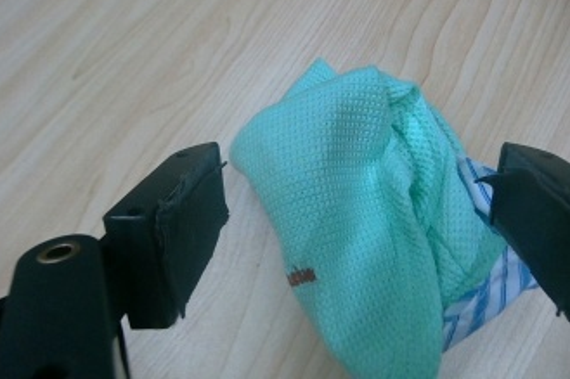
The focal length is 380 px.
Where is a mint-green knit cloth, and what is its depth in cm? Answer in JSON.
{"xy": [345, 153], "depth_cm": 14.7}
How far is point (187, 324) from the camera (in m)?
0.173
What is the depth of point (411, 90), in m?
0.162
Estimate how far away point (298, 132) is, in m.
0.147
